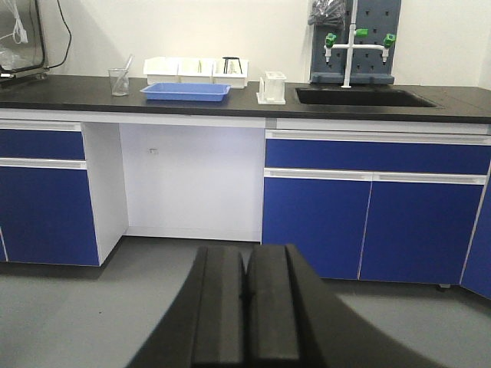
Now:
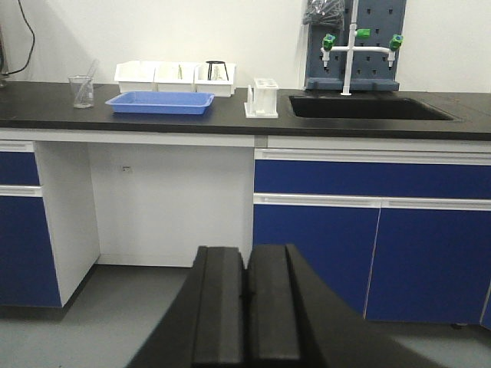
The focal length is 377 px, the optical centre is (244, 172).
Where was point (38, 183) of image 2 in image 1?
[84, 158]
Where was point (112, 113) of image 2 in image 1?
[145, 99]
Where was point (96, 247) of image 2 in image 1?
[125, 219]
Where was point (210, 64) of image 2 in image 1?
[226, 59]
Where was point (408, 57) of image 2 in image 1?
[403, 54]
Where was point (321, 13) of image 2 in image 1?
[325, 15]
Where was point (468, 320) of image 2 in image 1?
[450, 281]
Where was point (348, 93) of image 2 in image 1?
[348, 85]
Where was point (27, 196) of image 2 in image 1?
[74, 169]
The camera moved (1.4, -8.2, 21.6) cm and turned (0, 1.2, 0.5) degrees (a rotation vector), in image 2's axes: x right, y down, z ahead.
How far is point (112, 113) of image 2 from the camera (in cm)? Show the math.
Match in image 1: (145, 99)
Lens distortion: small
With the camera's turn undone = (145, 99) rotated by (0, -1.2, -0.5) degrees = (136, 99)
Parallax in x = 136 - 112 = 24 px
Pixels from centre = 136 - 244 = -108 px
Depth = (focal length * move right - pixels from centre * move ahead) / parallax = (377 * 1.4 - (-108) * 21.6) / 24 = (527.8 - (-2332.8)) / 24 = 2860.6 / 24 = 119.2 cm
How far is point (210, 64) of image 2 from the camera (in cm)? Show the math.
Match in image 1: (226, 59)
Lens distortion: small
With the camera's turn undone = (226, 59) rotated by (0, -1.2, -0.5) degrees = (217, 59)
Parallax in x = 217 - 210 = 7 px, too small to triangulate
Depth by eye ~ 154.3 cm
